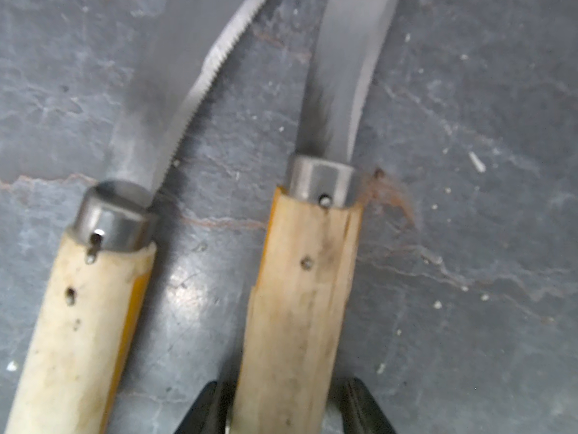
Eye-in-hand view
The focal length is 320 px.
> In this picture, how far from the camera is the wooden handle at [93, 299]?
about 0.073 meters
> What would it take, sideways and vertically, for the arm to point at the wooden handle at [93, 299]?
left: 0.044 meters / up: 0.039 meters
